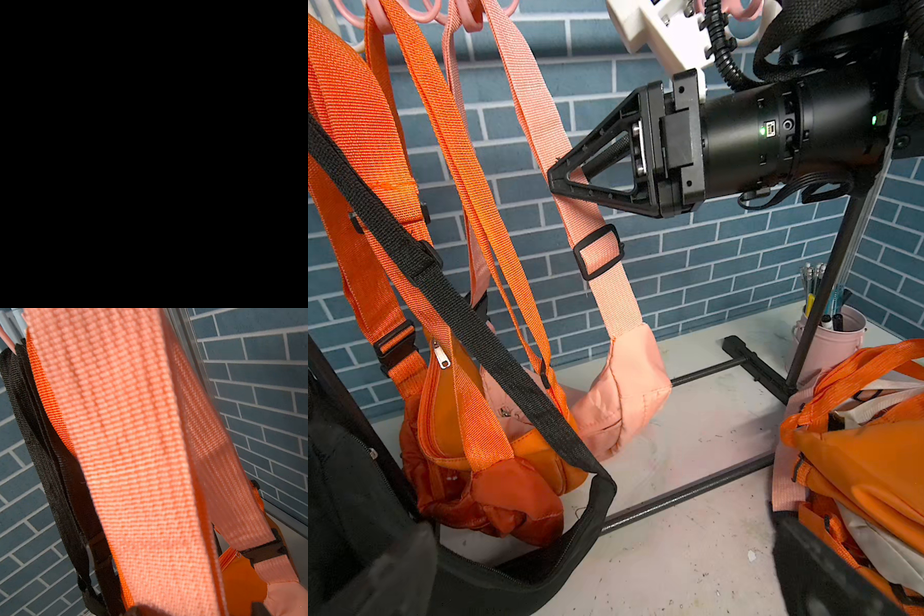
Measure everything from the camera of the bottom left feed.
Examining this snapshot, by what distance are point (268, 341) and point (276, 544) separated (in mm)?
275

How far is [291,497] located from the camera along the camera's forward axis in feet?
1.64

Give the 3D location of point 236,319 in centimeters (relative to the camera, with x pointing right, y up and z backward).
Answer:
(13.3, 21.0, -38.7)

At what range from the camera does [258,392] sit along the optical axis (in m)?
0.43

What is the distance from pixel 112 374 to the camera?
0.218 feet

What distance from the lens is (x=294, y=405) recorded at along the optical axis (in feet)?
1.20

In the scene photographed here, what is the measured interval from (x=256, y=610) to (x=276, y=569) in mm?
216

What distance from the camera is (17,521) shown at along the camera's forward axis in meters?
0.53

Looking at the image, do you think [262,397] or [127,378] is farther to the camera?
[262,397]

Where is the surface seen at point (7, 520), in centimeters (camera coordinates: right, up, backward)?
(-27.9, -10.6, -52.6)

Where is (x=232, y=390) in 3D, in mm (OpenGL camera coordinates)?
(162, 135, -494)

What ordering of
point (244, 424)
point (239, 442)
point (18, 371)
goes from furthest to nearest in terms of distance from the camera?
point (239, 442) → point (244, 424) → point (18, 371)

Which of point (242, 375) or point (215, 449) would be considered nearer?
point (215, 449)

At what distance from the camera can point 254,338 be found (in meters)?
0.37

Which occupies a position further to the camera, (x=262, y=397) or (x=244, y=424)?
(x=244, y=424)

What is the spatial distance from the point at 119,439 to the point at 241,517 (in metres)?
0.16

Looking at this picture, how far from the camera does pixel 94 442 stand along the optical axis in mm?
73

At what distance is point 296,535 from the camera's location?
483 millimetres

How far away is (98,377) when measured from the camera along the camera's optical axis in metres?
0.07

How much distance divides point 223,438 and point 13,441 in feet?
1.46

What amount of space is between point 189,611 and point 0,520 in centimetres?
54.2

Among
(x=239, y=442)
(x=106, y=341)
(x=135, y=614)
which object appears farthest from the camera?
(x=239, y=442)
